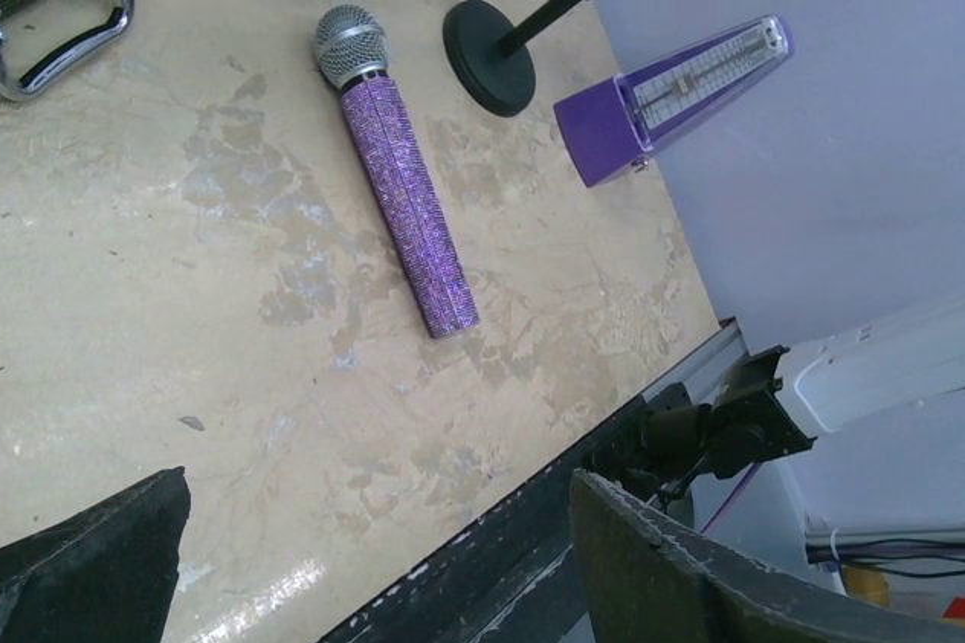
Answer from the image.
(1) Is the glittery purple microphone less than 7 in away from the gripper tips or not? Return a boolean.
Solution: False
